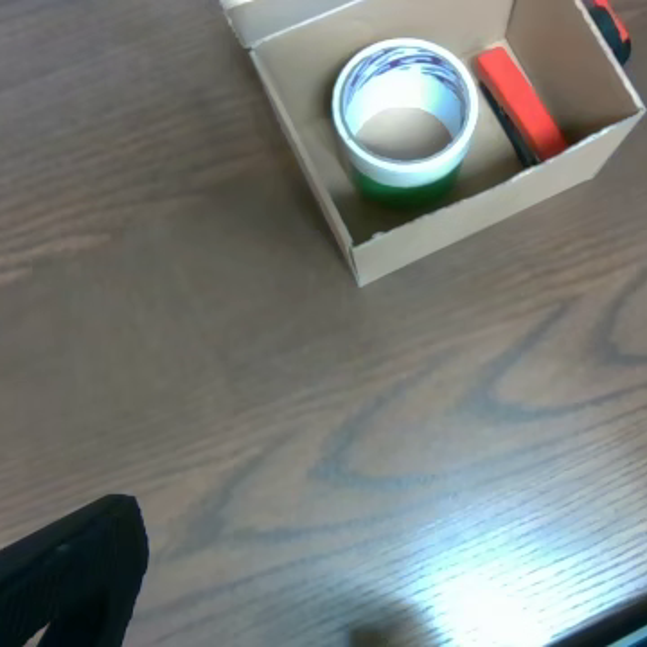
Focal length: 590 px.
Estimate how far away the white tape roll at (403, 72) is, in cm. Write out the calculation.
Physical size ≈ 10.1 cm
Edge pixels: (388, 40), (428, 199)
Size in the image = √((428 − 388)² + (199 − 40)²) = 164 px
Depth = focal length × physical size ÷ size in the image = 590 × 10.1 ÷ 164 = 36.3 cm
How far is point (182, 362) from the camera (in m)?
0.405
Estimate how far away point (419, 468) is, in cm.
39.6
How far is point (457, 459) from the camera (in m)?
0.398
